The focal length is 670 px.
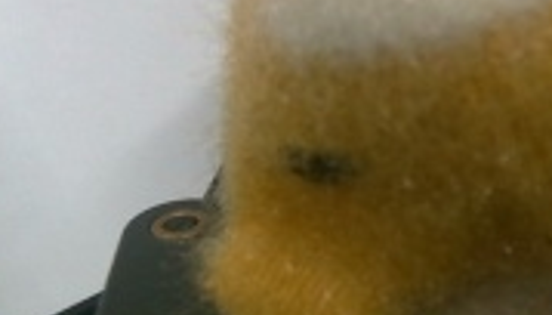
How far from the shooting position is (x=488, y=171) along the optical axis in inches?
2.16

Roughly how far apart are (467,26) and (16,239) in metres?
0.185

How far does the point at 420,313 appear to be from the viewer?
0.202 ft

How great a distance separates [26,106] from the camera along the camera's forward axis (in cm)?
22.1

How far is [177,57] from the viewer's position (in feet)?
0.712

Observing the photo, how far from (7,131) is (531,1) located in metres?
0.196

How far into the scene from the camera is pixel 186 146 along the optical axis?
0.687ft

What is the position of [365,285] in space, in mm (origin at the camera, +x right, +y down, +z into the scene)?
(8, 12, 62)

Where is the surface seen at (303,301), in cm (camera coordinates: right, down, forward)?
(0.3, 1.3, 6.3)

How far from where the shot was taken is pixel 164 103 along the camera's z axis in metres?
0.214

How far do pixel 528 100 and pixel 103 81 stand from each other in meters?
0.183

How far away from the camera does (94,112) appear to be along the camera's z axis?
0.217 metres

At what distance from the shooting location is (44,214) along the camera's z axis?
0.694 ft

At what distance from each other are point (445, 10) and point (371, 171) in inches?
0.60

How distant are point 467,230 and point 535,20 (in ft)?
0.063

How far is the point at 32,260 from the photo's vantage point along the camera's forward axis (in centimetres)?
20.9

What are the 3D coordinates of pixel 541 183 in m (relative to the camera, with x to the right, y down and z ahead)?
(0.023, 0.002, 0.054)
